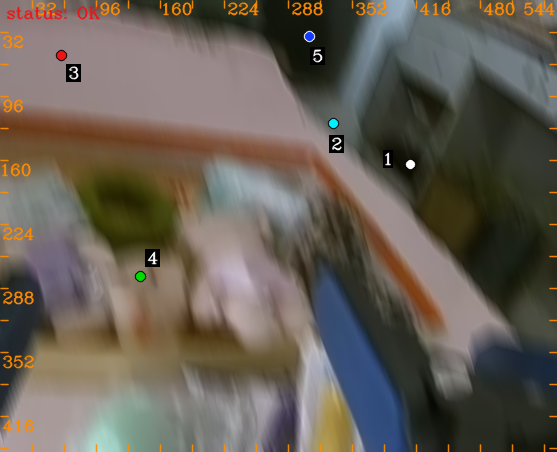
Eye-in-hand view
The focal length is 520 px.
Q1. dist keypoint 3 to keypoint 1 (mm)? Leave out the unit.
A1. 1419

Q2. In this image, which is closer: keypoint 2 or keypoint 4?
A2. keypoint 4

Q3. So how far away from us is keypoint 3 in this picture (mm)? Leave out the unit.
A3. 583

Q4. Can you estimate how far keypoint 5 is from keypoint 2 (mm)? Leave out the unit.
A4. 492

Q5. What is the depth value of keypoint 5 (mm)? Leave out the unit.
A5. 2495

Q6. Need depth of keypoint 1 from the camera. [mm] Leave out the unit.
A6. 1794

